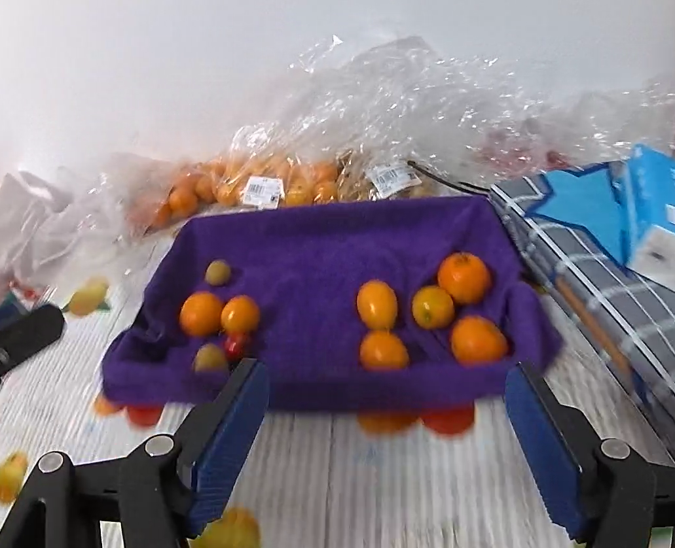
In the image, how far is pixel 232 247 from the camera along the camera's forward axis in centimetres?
42.7

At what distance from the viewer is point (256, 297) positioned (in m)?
0.375

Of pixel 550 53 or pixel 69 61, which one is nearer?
pixel 550 53

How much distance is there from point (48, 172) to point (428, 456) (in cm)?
78.3

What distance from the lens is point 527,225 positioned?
32.1 cm

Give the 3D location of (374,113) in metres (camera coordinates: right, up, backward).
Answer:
(0.042, 0.196, -0.464)

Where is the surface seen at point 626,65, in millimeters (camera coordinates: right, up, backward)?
(401, 299, -405)

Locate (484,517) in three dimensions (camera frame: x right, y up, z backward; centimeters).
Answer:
(8.4, -15.1, -20.1)

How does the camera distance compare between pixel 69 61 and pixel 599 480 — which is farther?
pixel 69 61

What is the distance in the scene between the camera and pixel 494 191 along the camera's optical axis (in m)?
0.364

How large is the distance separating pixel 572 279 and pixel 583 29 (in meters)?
0.379

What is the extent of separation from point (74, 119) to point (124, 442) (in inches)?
21.40

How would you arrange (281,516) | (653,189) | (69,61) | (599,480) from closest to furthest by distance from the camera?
1. (599,480)
2. (281,516)
3. (653,189)
4. (69,61)

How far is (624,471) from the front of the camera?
5.8cm

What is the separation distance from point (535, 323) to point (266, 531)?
0.234m

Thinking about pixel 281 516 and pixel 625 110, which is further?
pixel 625 110

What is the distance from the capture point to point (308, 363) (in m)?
0.310

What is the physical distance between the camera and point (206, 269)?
417 millimetres

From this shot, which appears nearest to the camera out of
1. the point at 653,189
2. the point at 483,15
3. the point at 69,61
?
the point at 653,189

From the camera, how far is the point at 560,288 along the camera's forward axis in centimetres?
29.5

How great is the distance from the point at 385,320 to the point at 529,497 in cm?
17.0

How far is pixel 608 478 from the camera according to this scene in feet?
0.194

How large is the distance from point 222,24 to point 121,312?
379mm
